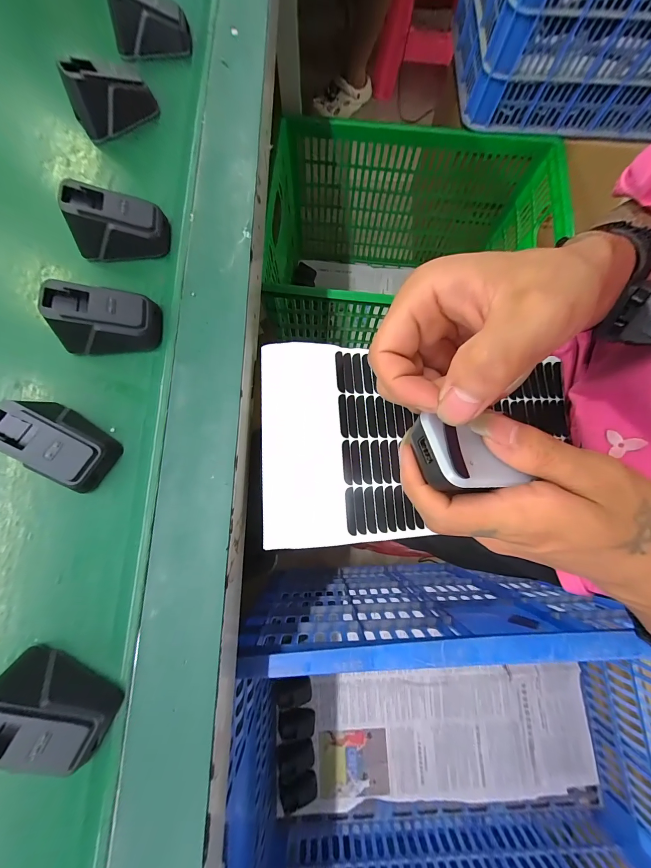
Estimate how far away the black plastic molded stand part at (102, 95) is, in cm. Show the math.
Endpoints: (72, 57), (113, 139)
Actual size ≈ 8.1 cm
Apparent size = sqrt((113 - 72)^2 + (139 - 57)^2) = 92 px
Focal length ≈ 310 px
Distance = focal length * actual size / apparent size = 310 * 8.1 / 92 = 27.3 cm
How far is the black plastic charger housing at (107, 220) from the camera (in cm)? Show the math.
Endpoints: (59, 207), (171, 238)
Actual size ≈ 9.1 cm
Apparent size = sqrt((171 - 59)^2 + (238 - 207)^2) = 116 px
Distance = focal length * actual size / apparent size = 310 * 9.1 / 116 = 24.3 cm
